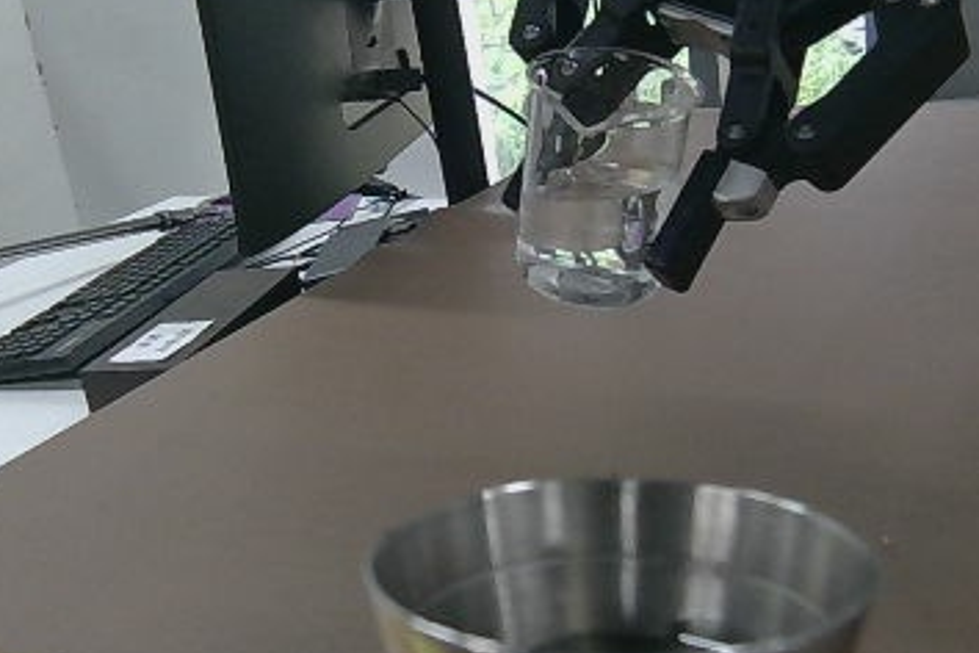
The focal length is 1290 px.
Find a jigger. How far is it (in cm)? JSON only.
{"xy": [631, 637], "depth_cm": 16.8}
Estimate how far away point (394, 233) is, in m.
1.244
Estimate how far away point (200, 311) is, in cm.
105.8
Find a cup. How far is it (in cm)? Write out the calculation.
Location: (607, 109)
Opposite edges: (599, 306), (617, 49)
Apparent size = √((617 − 599)² + (306 − 49)²) = 258 px
True size ≈ 7.1 cm
Distance = focal length × true size ÷ apparent size = 1290 × 7.1 ÷ 258 = 35.5 cm
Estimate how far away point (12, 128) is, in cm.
234.5
